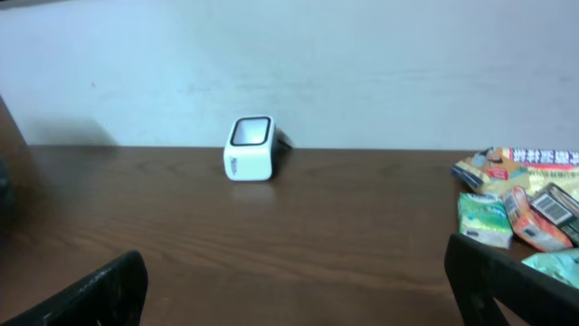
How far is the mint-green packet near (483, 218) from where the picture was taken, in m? Roughly 0.356 m.
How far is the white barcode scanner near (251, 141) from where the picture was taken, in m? Roughly 0.544 m.
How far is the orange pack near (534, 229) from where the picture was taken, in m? Roughly 0.325 m.
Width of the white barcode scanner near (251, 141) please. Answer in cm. Approximately 9.0 cm.
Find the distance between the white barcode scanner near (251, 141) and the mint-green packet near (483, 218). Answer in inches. It's about 14.7 in.
